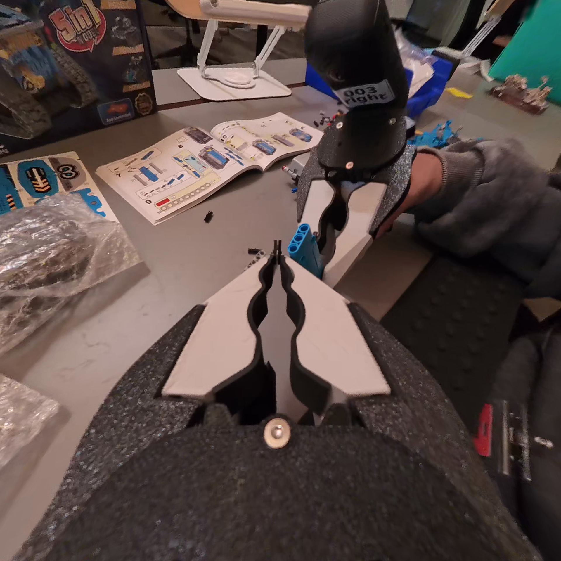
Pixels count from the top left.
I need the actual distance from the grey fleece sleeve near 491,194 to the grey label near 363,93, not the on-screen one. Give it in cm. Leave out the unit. 17.6
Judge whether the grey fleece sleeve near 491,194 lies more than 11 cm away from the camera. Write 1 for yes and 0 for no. 1
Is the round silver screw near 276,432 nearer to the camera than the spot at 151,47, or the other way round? round silver screw near 276,432
